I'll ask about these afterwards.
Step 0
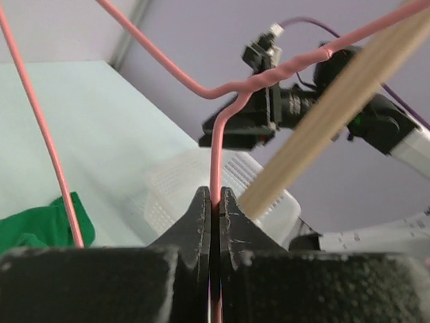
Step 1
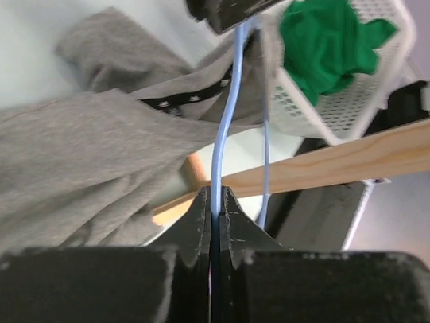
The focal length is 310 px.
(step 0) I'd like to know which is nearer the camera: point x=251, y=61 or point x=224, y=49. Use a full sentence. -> Of point x=251, y=61 and point x=224, y=49, the one in front from the camera's view is point x=251, y=61.
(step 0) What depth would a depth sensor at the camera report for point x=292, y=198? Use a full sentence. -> The distance from the camera to point x=292, y=198 is 76.0 cm.
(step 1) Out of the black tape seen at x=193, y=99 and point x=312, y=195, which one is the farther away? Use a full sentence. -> Of the black tape seen at x=193, y=99 and point x=312, y=195, the camera is farther from point x=312, y=195.
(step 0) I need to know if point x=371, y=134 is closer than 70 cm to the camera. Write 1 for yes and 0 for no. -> 1
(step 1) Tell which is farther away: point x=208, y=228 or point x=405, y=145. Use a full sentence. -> Ranking point x=208, y=228 and point x=405, y=145 by depth, the farther comes out as point x=405, y=145.
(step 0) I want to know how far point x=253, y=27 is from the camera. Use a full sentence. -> In camera coordinates, point x=253, y=27 has a depth of 81.1 cm.
